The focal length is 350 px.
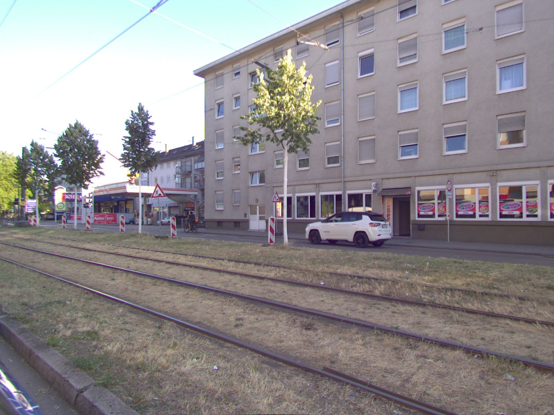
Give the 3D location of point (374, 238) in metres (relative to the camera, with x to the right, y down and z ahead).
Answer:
(4.27, 1.30, 15.12)

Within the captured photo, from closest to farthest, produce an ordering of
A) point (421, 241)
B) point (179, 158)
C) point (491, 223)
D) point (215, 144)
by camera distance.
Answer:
point (491, 223), point (421, 241), point (215, 144), point (179, 158)

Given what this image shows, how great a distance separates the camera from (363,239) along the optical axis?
50.7 feet

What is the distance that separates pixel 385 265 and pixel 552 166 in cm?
1232

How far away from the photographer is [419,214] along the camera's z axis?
2023 centimetres

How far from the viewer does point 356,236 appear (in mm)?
15729

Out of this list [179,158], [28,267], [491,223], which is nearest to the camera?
[28,267]

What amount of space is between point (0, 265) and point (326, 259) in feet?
30.1

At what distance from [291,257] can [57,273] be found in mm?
6273

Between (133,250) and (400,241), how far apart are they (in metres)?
11.2

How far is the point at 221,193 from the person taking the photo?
3088 centimetres

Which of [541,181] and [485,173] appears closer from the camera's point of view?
[541,181]

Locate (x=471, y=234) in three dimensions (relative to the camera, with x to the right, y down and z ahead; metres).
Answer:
(10.10, 1.37, 17.90)

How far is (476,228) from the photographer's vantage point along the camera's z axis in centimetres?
1771

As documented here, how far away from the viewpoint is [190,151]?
2511 inches

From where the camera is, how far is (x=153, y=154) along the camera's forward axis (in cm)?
1988

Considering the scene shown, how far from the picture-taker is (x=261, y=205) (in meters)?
27.7

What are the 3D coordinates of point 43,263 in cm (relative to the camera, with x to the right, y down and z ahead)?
(-699, 164, 1037)

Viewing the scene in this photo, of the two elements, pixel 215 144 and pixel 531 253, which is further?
pixel 215 144

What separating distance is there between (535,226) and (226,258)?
48.0 feet

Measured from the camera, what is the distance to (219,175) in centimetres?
3128

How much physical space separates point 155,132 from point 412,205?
50.2 feet

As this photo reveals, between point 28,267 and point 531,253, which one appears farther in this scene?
point 531,253
